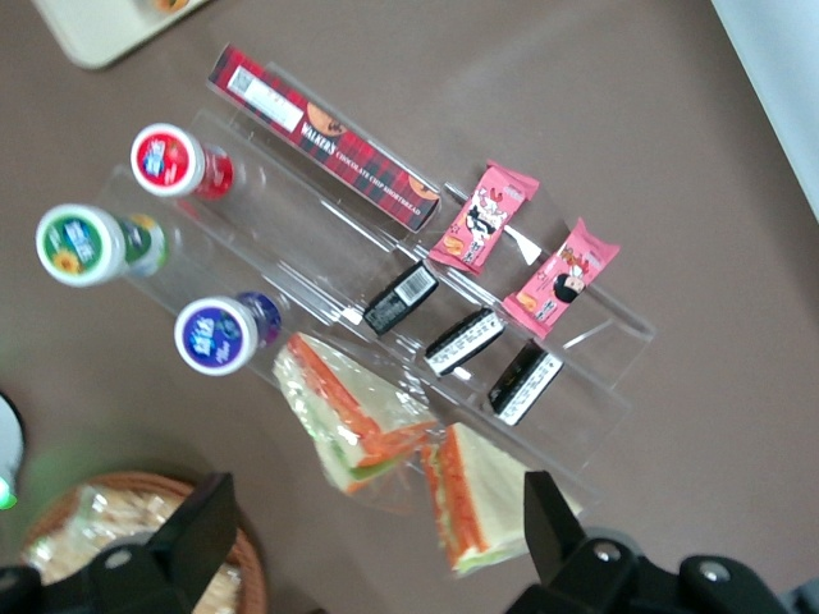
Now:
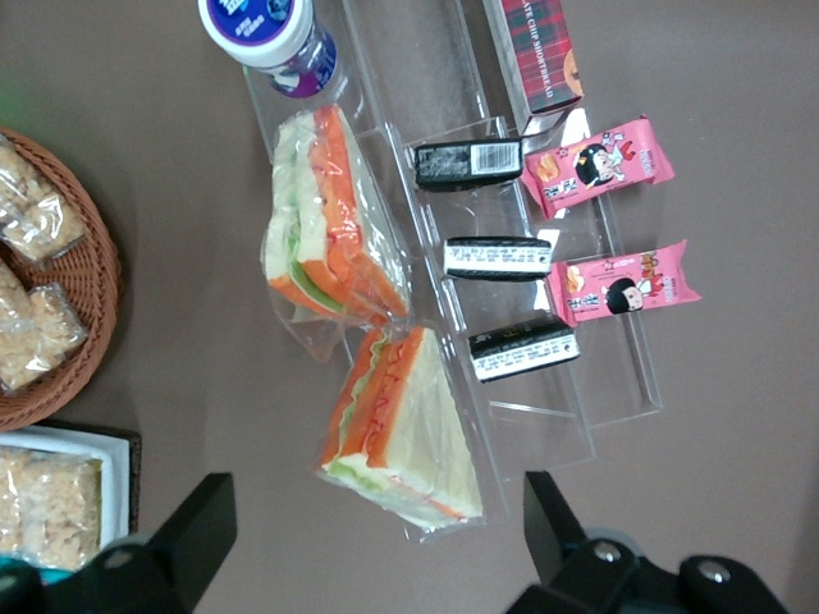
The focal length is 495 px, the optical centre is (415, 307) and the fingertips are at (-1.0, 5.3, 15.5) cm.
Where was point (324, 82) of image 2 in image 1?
[279, 325]
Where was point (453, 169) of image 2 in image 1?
[395, 311]
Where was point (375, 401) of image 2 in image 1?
[456, 501]
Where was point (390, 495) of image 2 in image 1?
[509, 552]
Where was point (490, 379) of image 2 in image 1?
[519, 419]
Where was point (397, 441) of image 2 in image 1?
[486, 524]
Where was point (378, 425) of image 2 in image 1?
[468, 520]
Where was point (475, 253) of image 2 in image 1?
[448, 351]
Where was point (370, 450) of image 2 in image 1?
[474, 541]
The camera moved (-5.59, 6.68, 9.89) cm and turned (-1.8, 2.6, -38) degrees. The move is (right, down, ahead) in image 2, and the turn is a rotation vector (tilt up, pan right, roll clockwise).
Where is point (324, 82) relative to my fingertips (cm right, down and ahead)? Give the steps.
Match in image 1: (279, 325)
Lens distortion: small
Corrected for the turn = (279, 325) rotated by (1.8, -2.6, 38) degrees = (279, 215)
Parallax in y = 215 − 82 = 133 px
Pixels from centre = 215 − 307 = -92 px
Depth = (focal length × move down − pixels from centre × move ahead) ÷ parallax = (495 × 6.68 − (-92) × 9.89) ÷ 133 = (3306.6 − (-909.88)) ÷ 133 = 4216.48 ÷ 133 = 31.7 cm
Right of the camera ≈ -5.9 cm
Down from the camera ≈ -14.6 cm
Offset = (right, down, depth) − fingertips = (-5.9, -14.6, 31.7) − (-1.0, 5.3, 15.5) = (-4.9, -19.9, 16.2) cm
Would closing now pinch that exact spot? no
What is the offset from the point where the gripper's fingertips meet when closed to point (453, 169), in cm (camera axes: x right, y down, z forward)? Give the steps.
Match in image 1: (395, 311)
Lens distortion: small
Corrected for the turn = (395, 311) rotated by (1.8, -2.6, 38) degrees = (381, 276)
Parallax in y = 276 − 169 = 107 px
Pixels from centre = 276 − 307 = -31 px
Depth = (focal length × move down − pixels from centre × move ahead) ÷ parallax = (495 × 6.68 − (-31) × 9.89) ÷ 107 = (3306.6 − (-306.59)) ÷ 107 = 3613.19 ÷ 107 = 33.8 cm
Right of the camera = (x − centre x) × depth ÷ focal length = (453 − 415) × 33.8 ÷ 495 = 2.6 cm
Down from the camera = (y − centre y) × depth ÷ focal length = (169 − 307) × 33.8 ÷ 495 = -9.4 cm
Offset = (right, down, depth) − fingertips = (2.6, -9.4, 33.8) − (-1.0, 5.3, 15.5) = (3.6, -14.7, 18.3) cm
Would closing now pinch that exact spot? no
